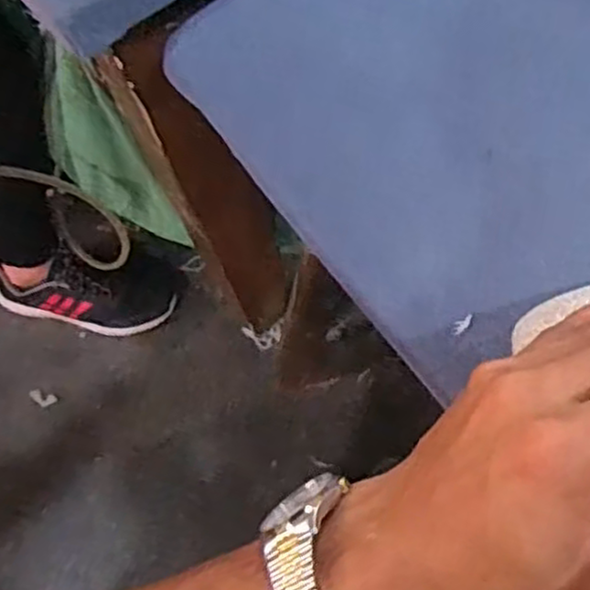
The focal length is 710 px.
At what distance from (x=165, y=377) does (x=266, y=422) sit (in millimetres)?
190

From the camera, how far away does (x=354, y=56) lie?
44.9 centimetres

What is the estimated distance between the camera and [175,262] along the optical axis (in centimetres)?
119.6

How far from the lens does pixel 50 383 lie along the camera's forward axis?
119.5cm

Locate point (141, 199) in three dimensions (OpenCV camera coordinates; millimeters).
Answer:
(-181, -118, 908)

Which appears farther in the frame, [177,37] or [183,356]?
[183,356]

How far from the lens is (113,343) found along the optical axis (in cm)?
121.4

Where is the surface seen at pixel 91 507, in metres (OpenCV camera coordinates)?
(-0.289, 0.309, 1.126)

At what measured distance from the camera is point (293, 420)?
3.639ft

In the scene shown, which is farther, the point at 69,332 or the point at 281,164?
the point at 69,332

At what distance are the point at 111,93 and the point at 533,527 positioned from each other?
1.820 feet

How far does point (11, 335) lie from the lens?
125.5 cm

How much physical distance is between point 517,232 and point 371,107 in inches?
4.76

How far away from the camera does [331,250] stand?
1.378ft

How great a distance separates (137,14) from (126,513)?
837 mm

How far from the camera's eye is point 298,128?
0.438m

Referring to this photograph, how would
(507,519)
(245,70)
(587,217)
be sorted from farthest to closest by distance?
1. (245,70)
2. (587,217)
3. (507,519)

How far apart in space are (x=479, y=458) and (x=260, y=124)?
0.282m

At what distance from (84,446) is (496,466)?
1039 millimetres

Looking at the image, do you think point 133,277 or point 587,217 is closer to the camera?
point 587,217

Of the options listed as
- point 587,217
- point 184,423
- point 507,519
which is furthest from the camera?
point 184,423

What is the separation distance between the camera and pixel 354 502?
0.266 meters

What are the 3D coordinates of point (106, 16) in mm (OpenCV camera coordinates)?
(-109, -167, 443)
